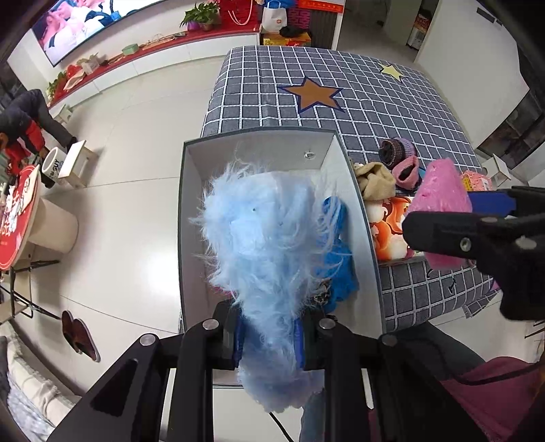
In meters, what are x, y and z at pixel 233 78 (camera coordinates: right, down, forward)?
(-0.082, -0.373, 0.403)

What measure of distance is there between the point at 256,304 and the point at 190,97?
1512mm

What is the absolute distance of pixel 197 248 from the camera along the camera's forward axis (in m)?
0.258

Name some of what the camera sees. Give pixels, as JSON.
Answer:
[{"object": "open white box", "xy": [194, 221]}]

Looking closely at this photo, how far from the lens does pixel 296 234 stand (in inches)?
2.96

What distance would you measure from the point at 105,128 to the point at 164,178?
3.043ft

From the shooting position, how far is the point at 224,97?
1.237ft

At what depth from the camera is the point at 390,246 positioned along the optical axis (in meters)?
0.231

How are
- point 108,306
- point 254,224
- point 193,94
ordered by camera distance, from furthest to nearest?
1. point 193,94
2. point 108,306
3. point 254,224

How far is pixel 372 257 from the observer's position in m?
0.200

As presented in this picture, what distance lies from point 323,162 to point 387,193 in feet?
0.392

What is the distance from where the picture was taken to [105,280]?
0.815 m

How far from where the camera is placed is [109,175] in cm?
99.0

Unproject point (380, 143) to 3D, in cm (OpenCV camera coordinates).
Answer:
(23.0, -17.8, 35.3)

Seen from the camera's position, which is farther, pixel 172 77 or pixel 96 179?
pixel 172 77

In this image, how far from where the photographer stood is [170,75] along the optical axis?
124.7 cm

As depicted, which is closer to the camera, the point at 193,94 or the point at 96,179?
the point at 96,179

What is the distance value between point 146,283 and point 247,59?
948 millimetres
